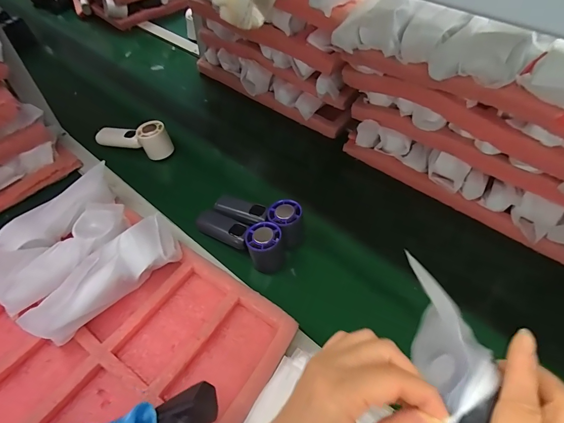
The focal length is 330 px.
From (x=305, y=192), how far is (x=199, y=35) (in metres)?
0.51

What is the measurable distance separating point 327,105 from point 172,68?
2.673ft

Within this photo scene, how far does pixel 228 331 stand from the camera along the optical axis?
427 mm

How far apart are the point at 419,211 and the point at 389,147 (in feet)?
0.56

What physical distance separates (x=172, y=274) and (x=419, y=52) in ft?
1.53

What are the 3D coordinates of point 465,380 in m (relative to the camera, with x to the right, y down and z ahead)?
(0.111, 0.102, 0.201)

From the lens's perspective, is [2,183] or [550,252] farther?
[2,183]

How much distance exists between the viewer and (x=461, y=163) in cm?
56.2

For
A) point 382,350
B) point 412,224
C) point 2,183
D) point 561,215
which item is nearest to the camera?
point 382,350

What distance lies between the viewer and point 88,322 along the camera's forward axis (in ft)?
1.34

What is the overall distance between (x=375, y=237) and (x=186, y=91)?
60.5 centimetres

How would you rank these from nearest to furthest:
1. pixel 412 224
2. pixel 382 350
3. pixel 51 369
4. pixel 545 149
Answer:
pixel 382 350 < pixel 51 369 < pixel 545 149 < pixel 412 224

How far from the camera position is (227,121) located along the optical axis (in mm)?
850

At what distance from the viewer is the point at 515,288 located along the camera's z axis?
65.6 cm

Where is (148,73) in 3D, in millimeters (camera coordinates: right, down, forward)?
(-470, -487, 1170)

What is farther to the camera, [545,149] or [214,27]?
[214,27]

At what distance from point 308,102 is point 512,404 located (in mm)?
618

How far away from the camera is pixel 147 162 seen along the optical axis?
2.237 feet

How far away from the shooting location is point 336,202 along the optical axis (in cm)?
80.0

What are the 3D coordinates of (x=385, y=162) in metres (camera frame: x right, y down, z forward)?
(0.200, -0.095, 0.641)

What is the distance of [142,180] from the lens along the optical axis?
2.286ft

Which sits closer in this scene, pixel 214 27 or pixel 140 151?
pixel 140 151

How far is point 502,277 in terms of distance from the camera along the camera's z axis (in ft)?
2.20
